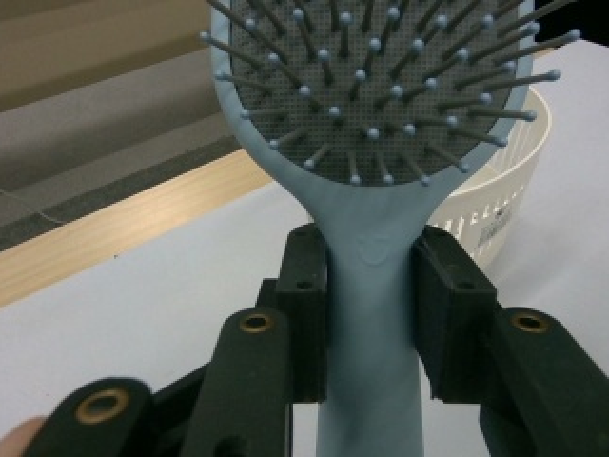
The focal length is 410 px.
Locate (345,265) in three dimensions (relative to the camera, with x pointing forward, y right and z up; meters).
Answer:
(0.090, 0.009, -0.008)

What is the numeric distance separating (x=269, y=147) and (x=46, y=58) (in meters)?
1.60

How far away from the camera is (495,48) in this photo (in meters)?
0.07

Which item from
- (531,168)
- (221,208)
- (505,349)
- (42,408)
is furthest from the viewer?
(221,208)

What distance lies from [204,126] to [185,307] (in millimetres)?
1662

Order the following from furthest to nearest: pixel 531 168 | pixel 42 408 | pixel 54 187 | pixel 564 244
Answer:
pixel 54 187 → pixel 564 244 → pixel 42 408 → pixel 531 168

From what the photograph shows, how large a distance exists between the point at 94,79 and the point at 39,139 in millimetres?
654

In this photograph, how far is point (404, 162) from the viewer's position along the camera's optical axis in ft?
0.27

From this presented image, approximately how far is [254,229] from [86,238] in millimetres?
166

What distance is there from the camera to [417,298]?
9.1 cm

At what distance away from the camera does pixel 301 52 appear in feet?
0.27

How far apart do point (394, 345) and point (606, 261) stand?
267 millimetres

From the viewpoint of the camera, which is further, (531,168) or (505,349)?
(531,168)

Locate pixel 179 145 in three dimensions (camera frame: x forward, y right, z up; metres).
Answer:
(1.752, -0.516, 0.346)

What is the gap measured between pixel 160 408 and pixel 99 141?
6.621ft

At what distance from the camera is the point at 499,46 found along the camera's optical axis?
74 millimetres

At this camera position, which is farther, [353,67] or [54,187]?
[54,187]

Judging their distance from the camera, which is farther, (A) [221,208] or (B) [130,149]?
(B) [130,149]

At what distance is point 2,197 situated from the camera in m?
1.64

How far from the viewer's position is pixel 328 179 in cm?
8.5

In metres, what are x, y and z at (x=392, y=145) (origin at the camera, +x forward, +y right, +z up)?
(0.083, 0.018, 0.017)

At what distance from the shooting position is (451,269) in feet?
0.26

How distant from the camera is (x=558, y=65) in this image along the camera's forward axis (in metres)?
0.47
